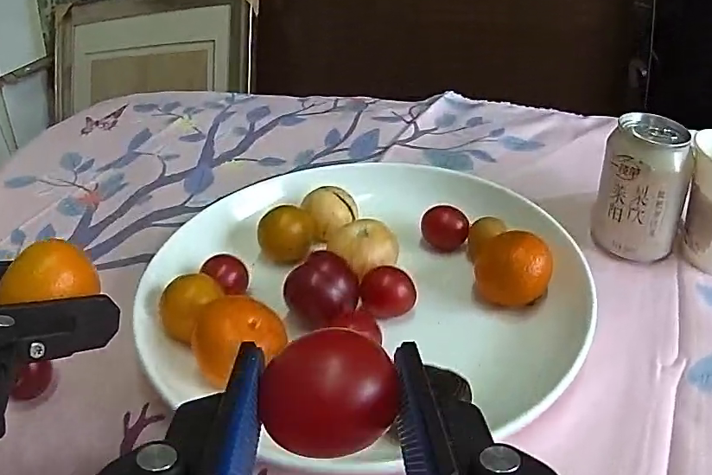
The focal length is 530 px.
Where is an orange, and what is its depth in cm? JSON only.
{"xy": [516, 260], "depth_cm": 27.6}
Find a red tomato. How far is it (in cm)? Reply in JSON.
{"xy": [328, 393], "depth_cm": 10.5}
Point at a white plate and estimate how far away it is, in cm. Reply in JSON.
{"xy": [516, 358], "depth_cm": 25.7}
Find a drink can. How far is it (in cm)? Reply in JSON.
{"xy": [645, 178], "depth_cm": 29.2}
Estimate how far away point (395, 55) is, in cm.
110.2
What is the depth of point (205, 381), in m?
0.254
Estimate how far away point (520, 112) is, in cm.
53.3
